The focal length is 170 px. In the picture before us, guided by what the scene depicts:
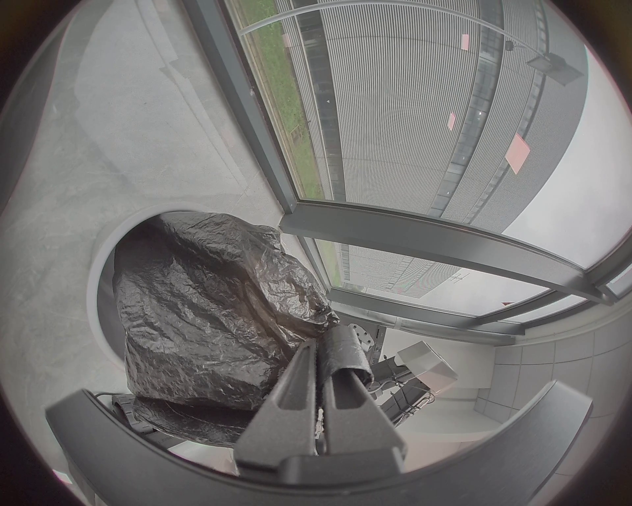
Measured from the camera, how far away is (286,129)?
19.44 inches

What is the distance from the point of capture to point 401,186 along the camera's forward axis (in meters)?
0.57

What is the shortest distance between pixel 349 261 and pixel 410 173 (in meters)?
0.84

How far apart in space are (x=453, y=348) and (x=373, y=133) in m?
2.80

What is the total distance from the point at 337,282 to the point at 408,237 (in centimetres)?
125.2

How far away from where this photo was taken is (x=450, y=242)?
58.2 centimetres

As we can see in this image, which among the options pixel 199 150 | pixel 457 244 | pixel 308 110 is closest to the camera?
pixel 199 150

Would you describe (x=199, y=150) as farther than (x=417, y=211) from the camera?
No

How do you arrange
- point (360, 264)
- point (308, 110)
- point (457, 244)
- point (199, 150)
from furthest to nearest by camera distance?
point (360, 264), point (457, 244), point (308, 110), point (199, 150)

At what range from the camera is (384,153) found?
48.0 centimetres

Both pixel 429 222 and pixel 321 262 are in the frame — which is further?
pixel 321 262

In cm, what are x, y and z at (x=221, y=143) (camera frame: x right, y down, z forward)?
(-26.7, -31.3, 39.2)

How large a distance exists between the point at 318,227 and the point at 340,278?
1.03 meters

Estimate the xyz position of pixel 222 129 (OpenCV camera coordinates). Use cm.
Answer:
(-26.3, -34.9, 37.8)

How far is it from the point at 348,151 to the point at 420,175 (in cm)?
26.3

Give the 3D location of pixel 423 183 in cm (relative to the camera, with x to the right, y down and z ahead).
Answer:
(38.6, -25.1, 52.5)

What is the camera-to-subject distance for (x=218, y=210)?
1.499ft

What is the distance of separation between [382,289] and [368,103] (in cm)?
155.6

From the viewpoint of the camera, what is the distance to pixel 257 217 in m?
0.63

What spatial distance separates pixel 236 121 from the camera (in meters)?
0.41

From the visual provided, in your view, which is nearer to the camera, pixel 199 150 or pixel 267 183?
pixel 199 150

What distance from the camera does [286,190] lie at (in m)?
0.70

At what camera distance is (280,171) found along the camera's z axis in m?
0.63
